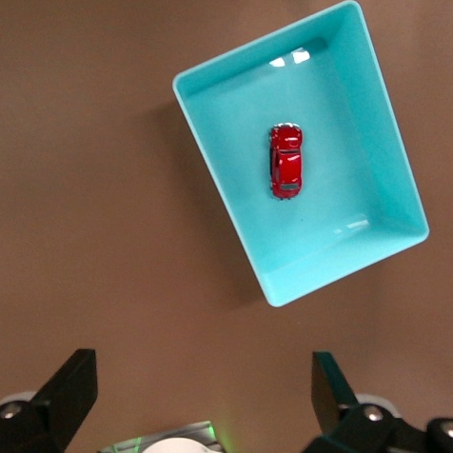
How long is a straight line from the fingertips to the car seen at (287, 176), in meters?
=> 0.346m
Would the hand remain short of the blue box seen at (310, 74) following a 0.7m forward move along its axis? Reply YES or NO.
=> NO
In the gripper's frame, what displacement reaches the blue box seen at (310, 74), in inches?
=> right by 4.7in; up by 8.8in; forward by 13.9in
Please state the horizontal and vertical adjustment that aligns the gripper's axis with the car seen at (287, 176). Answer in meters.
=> right by 0.086m; up by 0.087m
